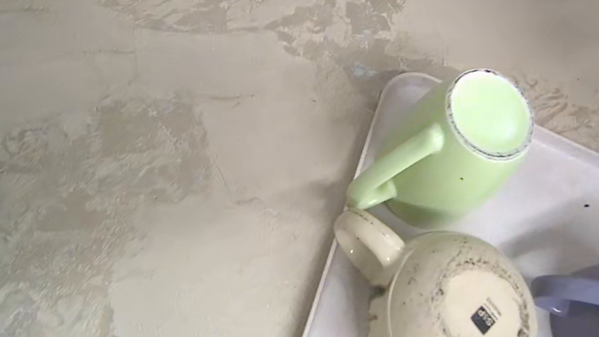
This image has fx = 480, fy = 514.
1. Planning a pinch grasp on the green mug: how wide is it, in cm? Number only.
7
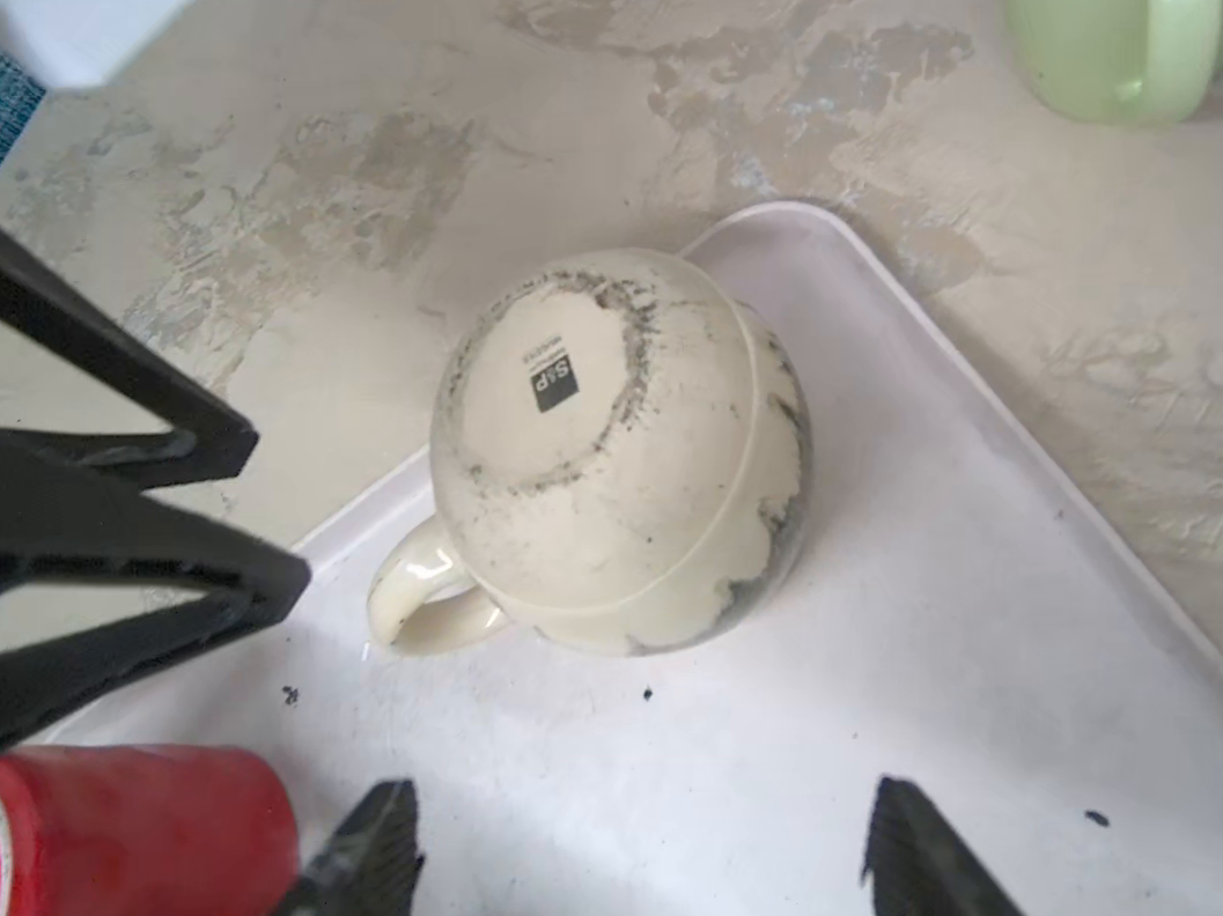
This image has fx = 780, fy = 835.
2. Planning a pinch grasp on the cream mug: how wide is it, in cm? Number only.
9
